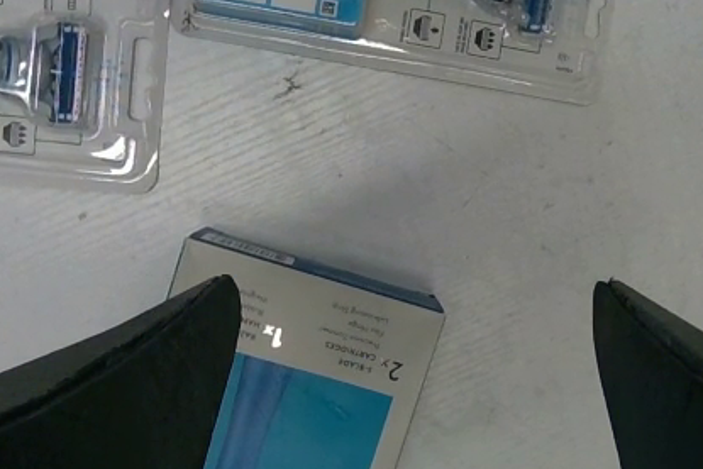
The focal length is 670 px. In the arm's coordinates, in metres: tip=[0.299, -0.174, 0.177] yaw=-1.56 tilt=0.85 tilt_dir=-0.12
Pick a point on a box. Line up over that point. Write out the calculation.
Box: pixel (336, 342)
Going straight down, the gripper lands at: (380, 235)
Offset right in the picture ≈ -0.019 m
Offset up in the picture ≈ -0.042 m
Picture right, in the arm's axes = (cos(yaw), sin(yaw)) = (cos(-1.56), sin(-1.56)) = (0.011, -1.000)
Picture up, in the arm's axes = (-sin(yaw), cos(yaw)) = (1.000, 0.011)
Move = offset right × picture right + offset up × picture up = -0.019 × (0.011, -1.000) + (-0.042) × (1.000, 0.011) = (-0.042, 0.019) m
Target = tip + move = (0.299, -0.174) + (-0.042, 0.019) = (0.257, -0.155) m
Length of the move = √((-0.042)² + 0.019²) = 0.046 m
Lined up to begin with (within 0.02 m)? 0.046 ≥ 0.02, so no
